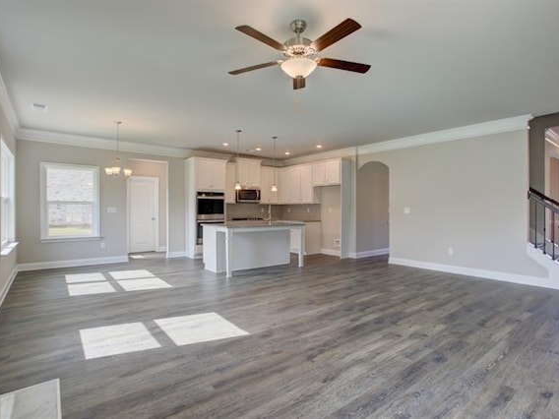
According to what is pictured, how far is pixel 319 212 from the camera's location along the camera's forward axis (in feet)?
28.8

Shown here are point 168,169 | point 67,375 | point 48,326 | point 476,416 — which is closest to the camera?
point 476,416

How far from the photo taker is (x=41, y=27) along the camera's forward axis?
276 cm

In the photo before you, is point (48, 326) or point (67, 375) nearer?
point (67, 375)

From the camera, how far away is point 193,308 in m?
3.93

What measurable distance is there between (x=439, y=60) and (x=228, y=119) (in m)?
3.28

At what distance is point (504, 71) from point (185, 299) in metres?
4.57

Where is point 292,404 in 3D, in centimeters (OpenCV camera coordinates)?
(8, 121, 202)

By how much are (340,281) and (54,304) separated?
3.91 m

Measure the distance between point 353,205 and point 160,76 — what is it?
524cm

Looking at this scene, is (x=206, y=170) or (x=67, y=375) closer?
(x=67, y=375)

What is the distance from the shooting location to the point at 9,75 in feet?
12.2

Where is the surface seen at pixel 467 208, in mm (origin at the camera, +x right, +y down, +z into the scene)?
(3365, -27, 5663)

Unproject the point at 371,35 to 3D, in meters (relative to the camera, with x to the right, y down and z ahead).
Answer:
(0.79, -1.48, 2.74)

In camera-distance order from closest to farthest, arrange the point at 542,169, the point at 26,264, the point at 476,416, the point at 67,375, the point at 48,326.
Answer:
the point at 476,416
the point at 67,375
the point at 48,326
the point at 542,169
the point at 26,264

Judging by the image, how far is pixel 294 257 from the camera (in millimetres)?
7893

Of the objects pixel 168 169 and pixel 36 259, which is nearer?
pixel 36 259

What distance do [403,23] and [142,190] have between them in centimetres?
830

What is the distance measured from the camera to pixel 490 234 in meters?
5.38

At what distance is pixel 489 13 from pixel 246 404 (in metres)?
3.25

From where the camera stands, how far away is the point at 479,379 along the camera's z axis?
2266 mm

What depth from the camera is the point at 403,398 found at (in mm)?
2059

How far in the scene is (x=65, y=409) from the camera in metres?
2.01
